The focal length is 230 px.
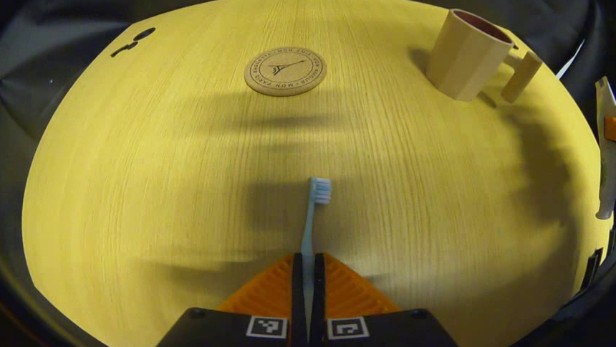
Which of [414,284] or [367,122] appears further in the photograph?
[367,122]

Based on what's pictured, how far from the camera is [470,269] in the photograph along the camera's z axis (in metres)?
0.140

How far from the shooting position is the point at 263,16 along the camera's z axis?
1.002ft

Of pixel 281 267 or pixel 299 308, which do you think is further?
pixel 281 267

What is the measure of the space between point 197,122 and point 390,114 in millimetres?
194

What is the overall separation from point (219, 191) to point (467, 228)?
21.1cm

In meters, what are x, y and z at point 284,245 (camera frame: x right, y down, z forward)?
(-0.017, 0.060, 0.159)

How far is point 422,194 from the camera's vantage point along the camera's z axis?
17.2 cm

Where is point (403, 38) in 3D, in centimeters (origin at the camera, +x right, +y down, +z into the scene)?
(14.6, -23.0, 27.0)

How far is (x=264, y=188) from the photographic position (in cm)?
17.8

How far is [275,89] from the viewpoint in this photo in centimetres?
22.0

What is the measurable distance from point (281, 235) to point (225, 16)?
0.432 m

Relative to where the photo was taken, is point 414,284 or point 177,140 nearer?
point 414,284

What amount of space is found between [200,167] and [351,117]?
0.148 metres

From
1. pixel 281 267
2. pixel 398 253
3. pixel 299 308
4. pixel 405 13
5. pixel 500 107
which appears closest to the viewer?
pixel 299 308

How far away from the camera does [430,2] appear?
338 mm

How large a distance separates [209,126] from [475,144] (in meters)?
0.270

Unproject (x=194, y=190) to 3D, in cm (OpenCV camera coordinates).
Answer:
(-9.7, 1.7, 17.8)

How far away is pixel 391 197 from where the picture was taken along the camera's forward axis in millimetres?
172

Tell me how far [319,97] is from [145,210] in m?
0.210

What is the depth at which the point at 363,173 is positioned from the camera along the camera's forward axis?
0.597 ft

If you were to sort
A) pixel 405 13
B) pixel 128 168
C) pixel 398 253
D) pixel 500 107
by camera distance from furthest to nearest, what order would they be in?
1. pixel 405 13
2. pixel 500 107
3. pixel 128 168
4. pixel 398 253

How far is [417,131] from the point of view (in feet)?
0.650
